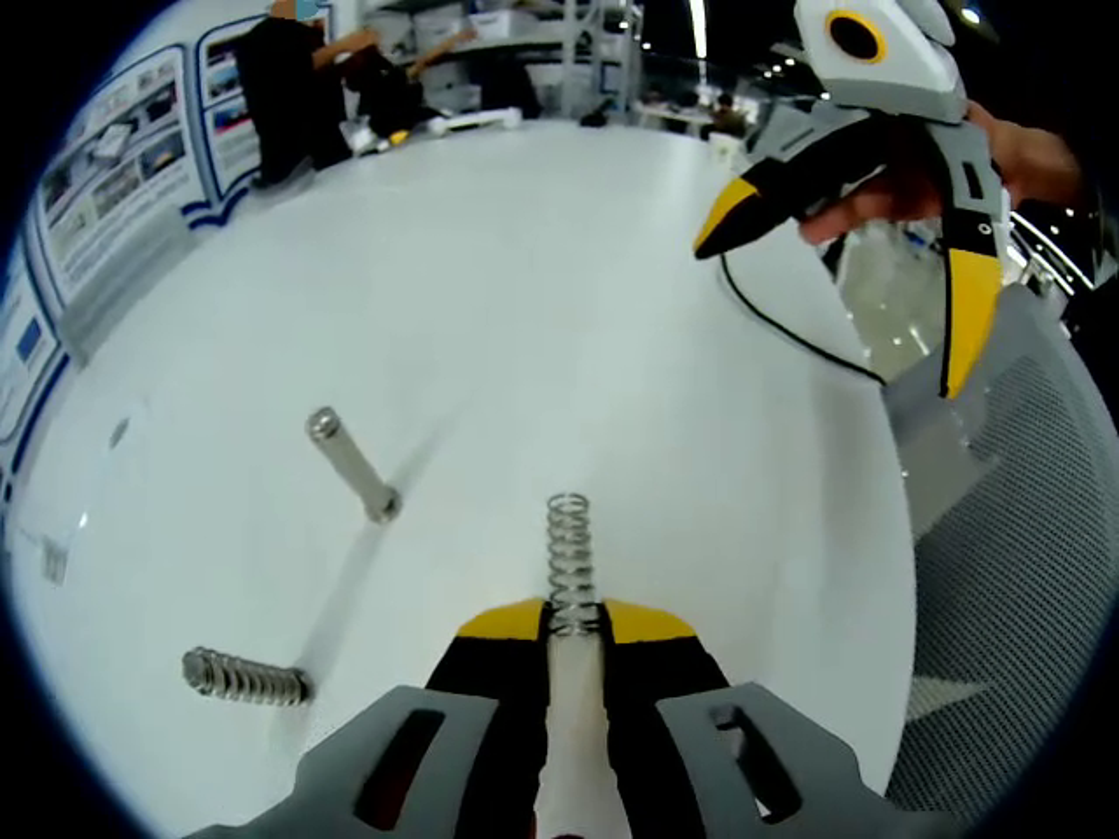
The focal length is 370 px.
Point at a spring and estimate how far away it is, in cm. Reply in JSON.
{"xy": [572, 598], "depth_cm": 11.8}
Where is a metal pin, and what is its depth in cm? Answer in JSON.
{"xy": [327, 432], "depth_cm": 9.4}
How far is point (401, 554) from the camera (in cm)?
12.7
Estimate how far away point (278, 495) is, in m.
0.136
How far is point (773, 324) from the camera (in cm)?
22.7
